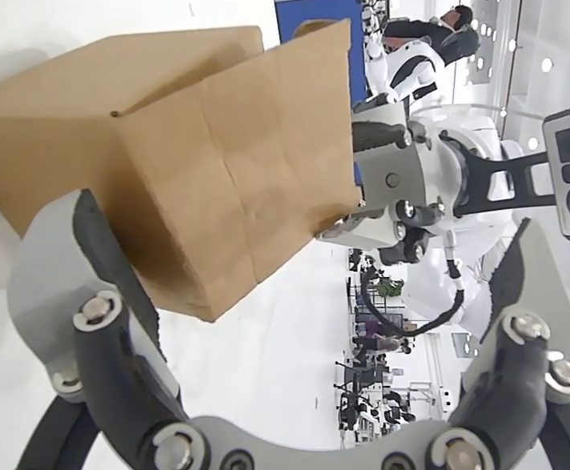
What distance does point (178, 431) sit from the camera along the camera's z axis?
65 millimetres

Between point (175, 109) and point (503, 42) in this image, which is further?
point (503, 42)

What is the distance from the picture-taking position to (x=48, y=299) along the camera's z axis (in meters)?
0.083

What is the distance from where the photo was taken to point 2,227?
5.77 inches

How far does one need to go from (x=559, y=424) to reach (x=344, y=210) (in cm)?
11.3

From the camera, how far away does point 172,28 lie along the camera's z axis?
0.264 m

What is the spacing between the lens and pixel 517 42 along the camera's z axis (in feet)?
20.949

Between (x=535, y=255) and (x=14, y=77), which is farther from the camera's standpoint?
(x=14, y=77)

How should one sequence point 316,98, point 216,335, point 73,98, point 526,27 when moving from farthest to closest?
point 526,27
point 216,335
point 316,98
point 73,98

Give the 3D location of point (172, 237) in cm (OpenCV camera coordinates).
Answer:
(-3.2, 0.1, 11.3)

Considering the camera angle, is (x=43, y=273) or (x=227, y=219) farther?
(x=227, y=219)

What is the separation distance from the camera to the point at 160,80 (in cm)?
10.8

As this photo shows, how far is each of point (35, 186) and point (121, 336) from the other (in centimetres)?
7.5

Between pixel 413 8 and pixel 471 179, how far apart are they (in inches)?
309.99

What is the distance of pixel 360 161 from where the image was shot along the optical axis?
0.221 meters

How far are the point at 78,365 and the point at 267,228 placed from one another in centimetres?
7.9

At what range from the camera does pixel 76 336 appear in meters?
0.077

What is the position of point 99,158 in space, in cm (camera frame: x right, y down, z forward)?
(-4.9, -2.0, 10.3)

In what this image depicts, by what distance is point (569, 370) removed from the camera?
0.074m

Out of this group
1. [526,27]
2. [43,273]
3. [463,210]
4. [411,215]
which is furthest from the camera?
[526,27]

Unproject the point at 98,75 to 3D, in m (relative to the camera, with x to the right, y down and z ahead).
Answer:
(-0.062, -0.053, 0.126)

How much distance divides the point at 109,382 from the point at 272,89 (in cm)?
9.2

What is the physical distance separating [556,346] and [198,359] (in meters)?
0.267
